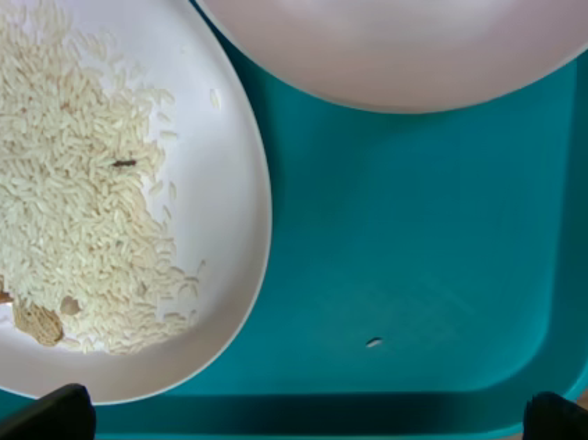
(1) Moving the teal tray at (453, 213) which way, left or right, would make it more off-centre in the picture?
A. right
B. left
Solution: A.
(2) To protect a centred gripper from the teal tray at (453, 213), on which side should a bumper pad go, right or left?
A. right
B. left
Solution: A.
